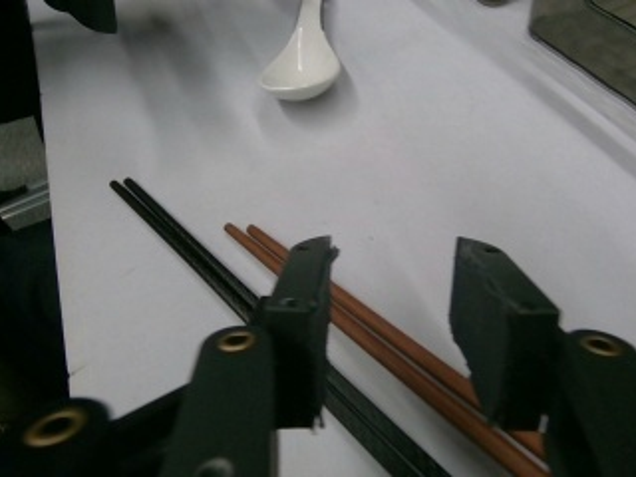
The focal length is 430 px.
Input: delta depth pixel (430, 120) vs pixel (410, 362) (millimetres)? Use a full sentence.
Output: Subtracting the depth of pixel (410, 362) from that of pixel (430, 120) gives 62 mm.
Input: Looking at this photo, what's the depth of pixel (479, 52) (millimetres)? Use a full sentence.
Output: From the look of it, pixel (479, 52) is 231 mm from the camera.
Input: Guess how far pixel (235, 148) is from the lens. Measure in millimetres. Use a full sentence.
Output: Pixel (235, 148) sits 228 mm from the camera.
Input: Say which is more distant from the camera: pixel (295, 418) or pixel (587, 32). Use a full sentence.
Output: From the camera's viewpoint, the farther of pixel (295, 418) and pixel (587, 32) is pixel (587, 32).
Input: How far is pixel (571, 179) from where the picture was taken (millimetres)? Use a full sentence.
Output: From the viewpoint of this photo, pixel (571, 179) is 176 mm away.
Input: How distant is pixel (410, 362) from pixel (295, 418) (millimetres)? Use a full sentence.
Output: A straight line from pixel (295, 418) to pixel (410, 362) would be 80 mm long.
